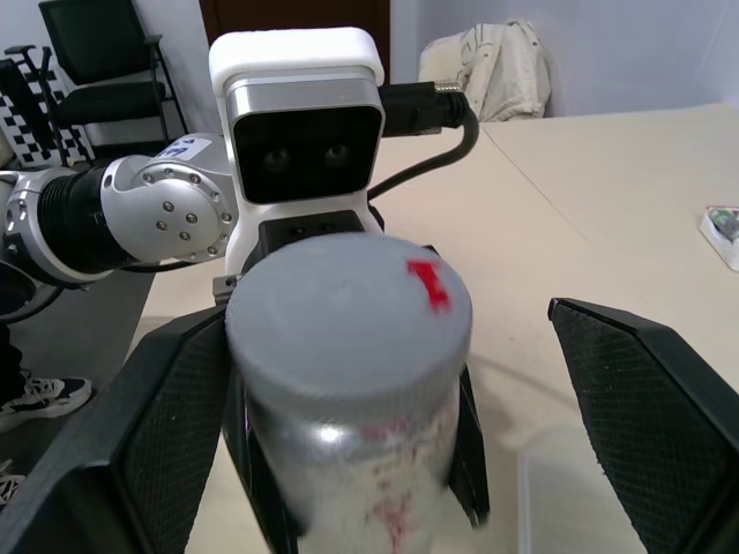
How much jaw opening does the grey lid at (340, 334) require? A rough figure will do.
around 4 centimeters
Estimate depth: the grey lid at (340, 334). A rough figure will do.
around 8 centimeters
